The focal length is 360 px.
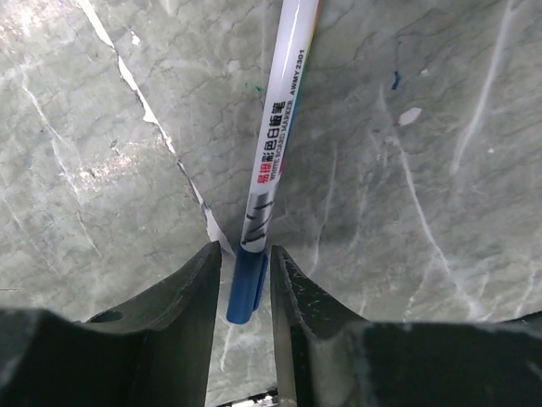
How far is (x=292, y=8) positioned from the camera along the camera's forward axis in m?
0.10

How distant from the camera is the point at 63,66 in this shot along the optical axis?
0.375ft

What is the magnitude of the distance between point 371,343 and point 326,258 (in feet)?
0.43

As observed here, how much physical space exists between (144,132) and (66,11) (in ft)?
0.14

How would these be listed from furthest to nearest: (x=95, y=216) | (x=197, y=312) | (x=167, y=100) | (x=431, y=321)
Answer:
(x=431, y=321)
(x=95, y=216)
(x=167, y=100)
(x=197, y=312)

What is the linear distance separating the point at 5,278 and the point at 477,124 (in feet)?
0.67

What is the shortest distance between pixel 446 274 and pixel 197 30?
152 mm

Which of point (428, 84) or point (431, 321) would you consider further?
point (431, 321)

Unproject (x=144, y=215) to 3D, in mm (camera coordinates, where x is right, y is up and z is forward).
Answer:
(-51, -5, 145)

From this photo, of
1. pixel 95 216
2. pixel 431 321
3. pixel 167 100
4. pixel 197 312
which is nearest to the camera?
pixel 197 312

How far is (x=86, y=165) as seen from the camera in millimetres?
132

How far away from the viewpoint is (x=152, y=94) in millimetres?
121

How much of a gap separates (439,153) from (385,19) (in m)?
0.06

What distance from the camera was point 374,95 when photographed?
0.419ft

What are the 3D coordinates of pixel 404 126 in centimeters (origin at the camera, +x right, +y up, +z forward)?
(4.9, 2.8, 13.4)

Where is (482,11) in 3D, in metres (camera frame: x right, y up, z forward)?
(0.067, 0.061, 0.117)

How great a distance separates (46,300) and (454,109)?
0.19 metres

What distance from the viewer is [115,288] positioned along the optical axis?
16.3 centimetres

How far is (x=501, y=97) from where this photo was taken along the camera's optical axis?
0.13 metres

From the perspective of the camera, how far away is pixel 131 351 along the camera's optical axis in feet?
0.15

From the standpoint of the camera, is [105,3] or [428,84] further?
[428,84]

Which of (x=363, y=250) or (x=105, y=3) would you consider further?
(x=363, y=250)

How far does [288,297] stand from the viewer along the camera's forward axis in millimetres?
91
